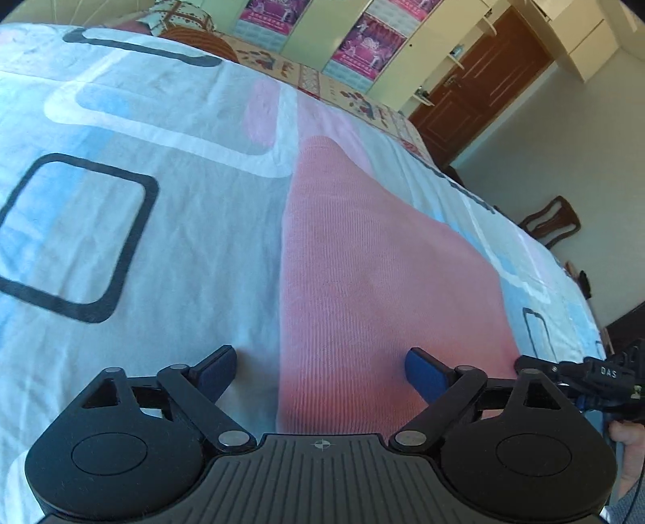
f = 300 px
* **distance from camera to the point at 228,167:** 20 cm
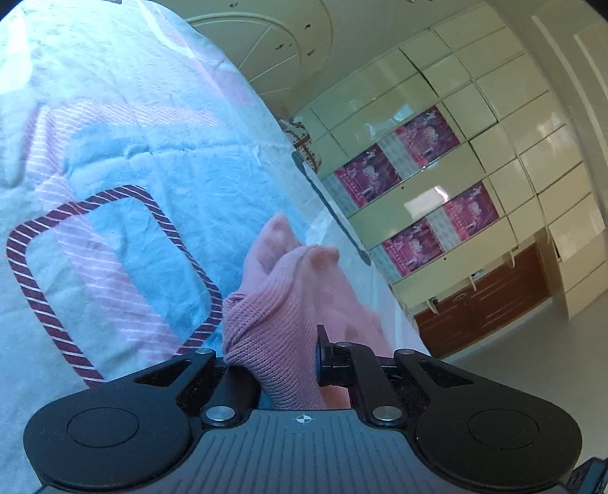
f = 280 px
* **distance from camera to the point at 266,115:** 43 cm
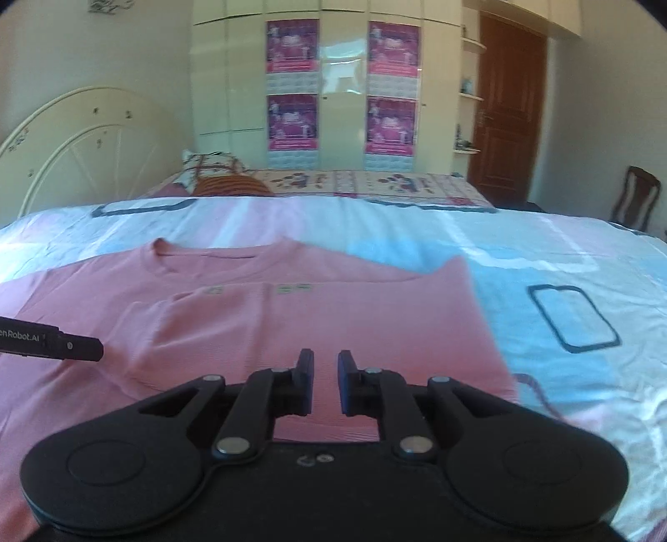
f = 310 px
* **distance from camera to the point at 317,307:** 28 cm
